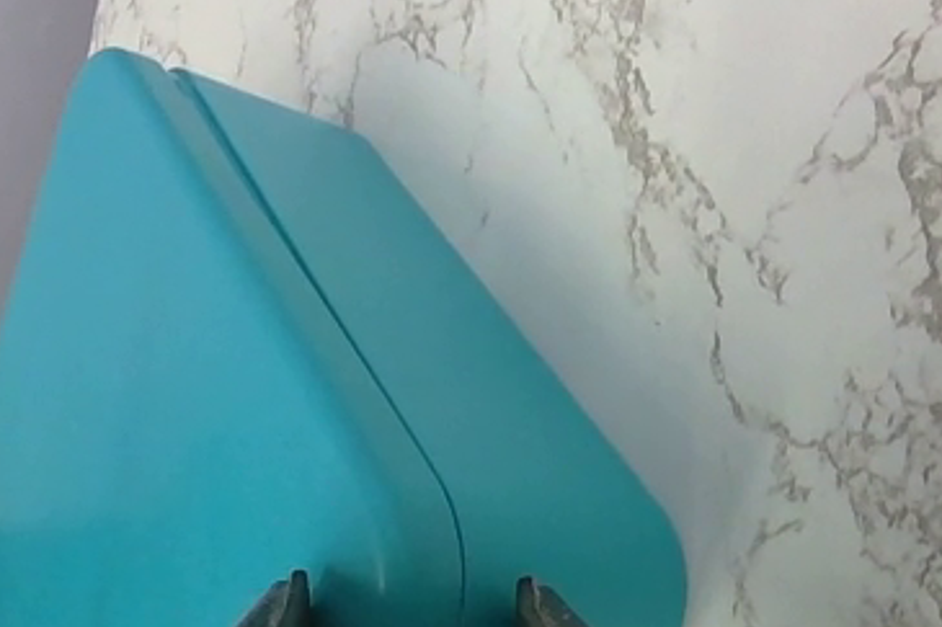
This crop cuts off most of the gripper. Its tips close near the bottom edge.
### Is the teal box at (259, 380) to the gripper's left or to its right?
left

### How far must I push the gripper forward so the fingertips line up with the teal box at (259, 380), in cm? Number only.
3.9

